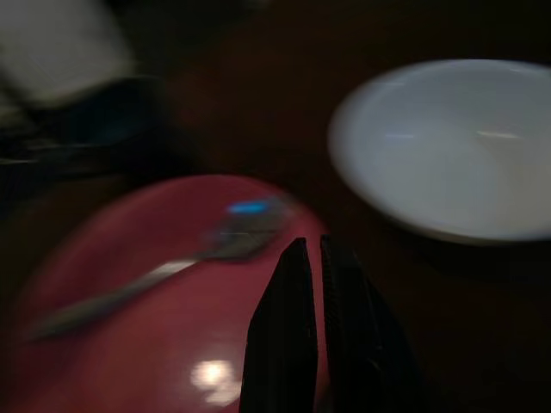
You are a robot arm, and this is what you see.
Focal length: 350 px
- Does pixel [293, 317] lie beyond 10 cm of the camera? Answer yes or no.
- no
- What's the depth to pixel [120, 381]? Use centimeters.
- Maybe 19.9 cm.
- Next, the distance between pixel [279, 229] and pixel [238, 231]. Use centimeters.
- 2.9 cm
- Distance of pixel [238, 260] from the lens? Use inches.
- Looks like 9.0 in.
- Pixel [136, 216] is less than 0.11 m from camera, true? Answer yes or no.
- no
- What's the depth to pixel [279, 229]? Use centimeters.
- 23.1 cm or so.
